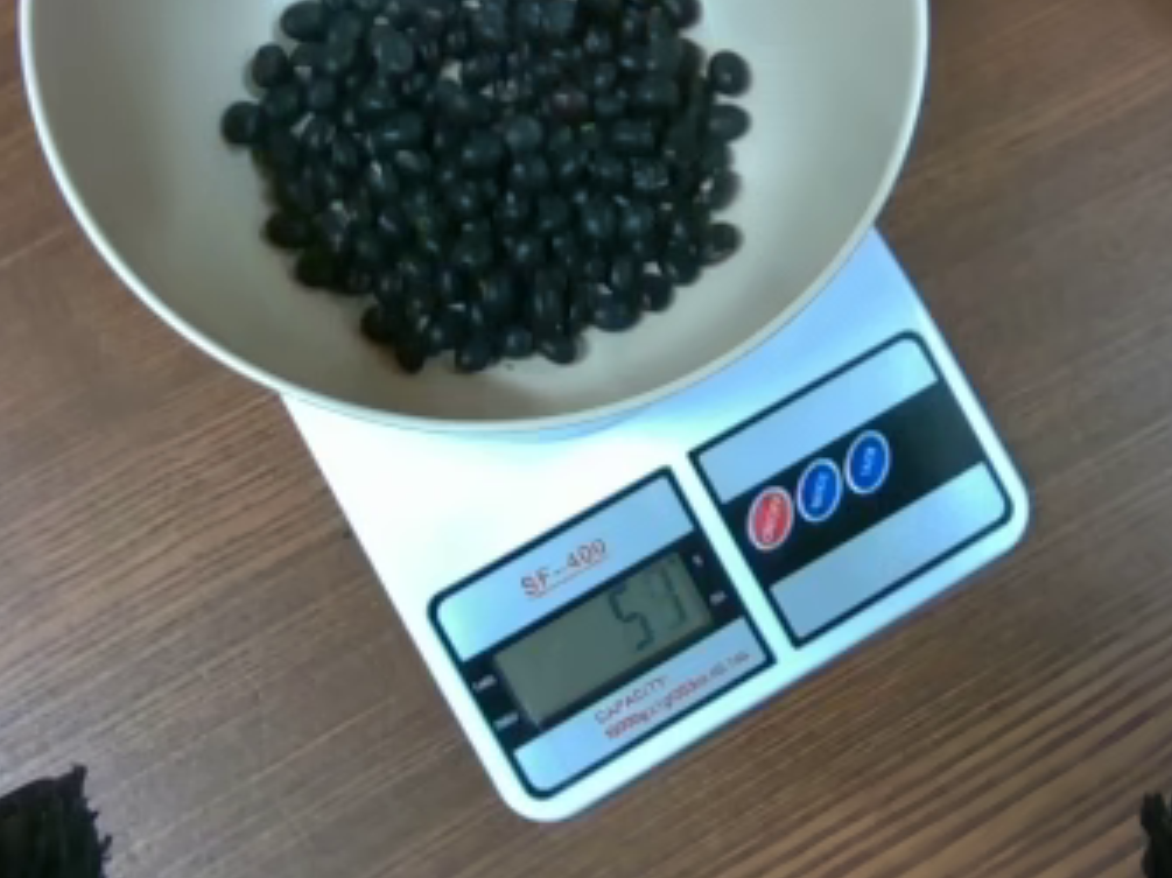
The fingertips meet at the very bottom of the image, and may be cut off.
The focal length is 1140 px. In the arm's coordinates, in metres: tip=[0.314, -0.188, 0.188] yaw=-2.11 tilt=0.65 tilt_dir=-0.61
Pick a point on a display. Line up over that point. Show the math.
Display: at (645, 613)
Going straight down, the gripper lands at: (608, 727)
Offset right in the picture ≈ 0.009 m
Offset up in the picture ≈ 0.028 m
Picture right, in the arm's axes = (cos(yaw), sin(yaw)) = (cos(-2.11), sin(-2.11)) = (-0.513, -0.858)
Picture up, in the arm's axes = (-sin(yaw), cos(yaw)) = (0.858, -0.513)
Move = offset right × picture right + offset up × picture up = 0.009 × (-0.513, -0.858) + 0.028 × (0.858, -0.513) = (0.019, -0.022) m
Target = tip + move = (0.314, -0.188) + (0.019, -0.022) = (0.333, -0.210) m
Length of the move = √(0.019² + (-0.022)²) = 0.029 m
Lined up already (within 0.02 m)? 0.029 ≥ 0.02, so no
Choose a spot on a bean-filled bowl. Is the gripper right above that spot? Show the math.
Bean-filled bowl: at (453, 267)
Going straight down, the gripper lands at: (608, 727)
Offset right in the picture ≈ -0.037 m
Offset up in the picture ≈ 0.103 m
Picture right, in the arm's axes = (cos(yaw), sin(yaw)) = (cos(-2.11), sin(-2.11)) = (-0.513, -0.858)
Picture up, in the arm's axes = (-sin(yaw), cos(yaw)) = (0.858, -0.513)
Move = offset right × picture right + offset up × picture up = -0.037 × (-0.513, -0.858) + 0.103 × (0.858, -0.513) = (0.107, -0.021) m
Target = tip + move = (0.314, -0.188) + (0.107, -0.021) = (0.421, -0.209) m
Length of the move = √(0.107² + (-0.021)²) = 0.109 m
Lined up (within 0.02 m)? 0.109 ≥ 0.02, so no
